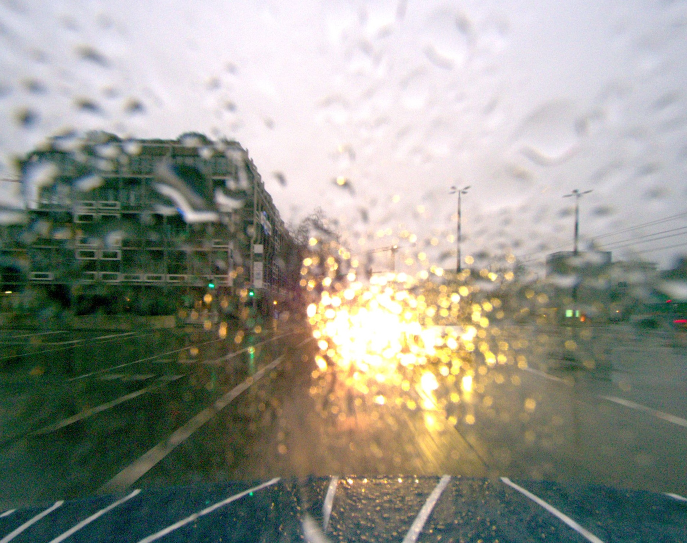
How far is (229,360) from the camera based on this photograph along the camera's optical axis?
33.8 ft

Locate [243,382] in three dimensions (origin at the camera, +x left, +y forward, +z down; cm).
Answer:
(231, 727, 255)

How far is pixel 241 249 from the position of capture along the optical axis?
38.7m

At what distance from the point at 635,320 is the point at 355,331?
131 ft

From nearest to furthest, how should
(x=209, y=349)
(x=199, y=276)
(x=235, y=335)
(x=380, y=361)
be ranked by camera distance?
(x=380, y=361) < (x=209, y=349) < (x=235, y=335) < (x=199, y=276)

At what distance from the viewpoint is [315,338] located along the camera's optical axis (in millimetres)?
16724

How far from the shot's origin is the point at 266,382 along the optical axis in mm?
7314

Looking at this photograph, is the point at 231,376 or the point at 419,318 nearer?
the point at 231,376

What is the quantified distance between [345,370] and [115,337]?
13.7 m

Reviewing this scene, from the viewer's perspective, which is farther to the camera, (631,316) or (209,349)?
(631,316)

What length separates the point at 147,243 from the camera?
38049 mm

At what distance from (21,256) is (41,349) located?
39.7m

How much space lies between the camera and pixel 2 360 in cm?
982

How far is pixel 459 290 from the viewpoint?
3536 centimetres

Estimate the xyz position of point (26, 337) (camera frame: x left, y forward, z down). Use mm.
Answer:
(15577, 15543, 3240)

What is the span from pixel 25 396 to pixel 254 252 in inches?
1331

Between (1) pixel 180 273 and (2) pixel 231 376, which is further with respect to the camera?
(1) pixel 180 273

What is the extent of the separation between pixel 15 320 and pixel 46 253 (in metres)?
23.6

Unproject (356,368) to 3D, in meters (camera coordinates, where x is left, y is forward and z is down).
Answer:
(-0.33, 8.80, 2.67)

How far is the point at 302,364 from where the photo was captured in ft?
31.0

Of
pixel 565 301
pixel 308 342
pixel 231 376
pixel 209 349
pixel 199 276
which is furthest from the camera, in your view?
pixel 565 301

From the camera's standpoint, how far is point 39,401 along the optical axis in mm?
5797

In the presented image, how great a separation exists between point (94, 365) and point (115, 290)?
33.8 metres
